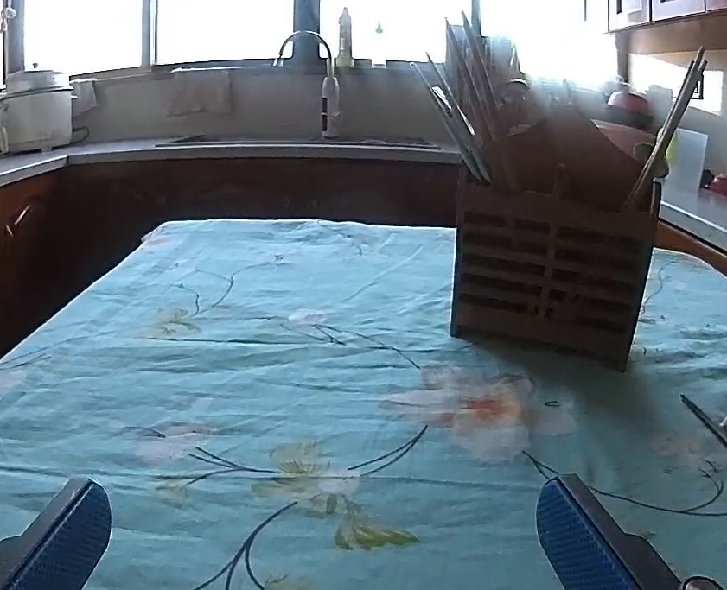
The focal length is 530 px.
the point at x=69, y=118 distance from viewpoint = 5.4 ft.
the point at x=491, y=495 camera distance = 0.8 ft.
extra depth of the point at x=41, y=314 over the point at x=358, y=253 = 2.2 ft.
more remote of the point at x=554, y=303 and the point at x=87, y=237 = The point at x=87, y=237.
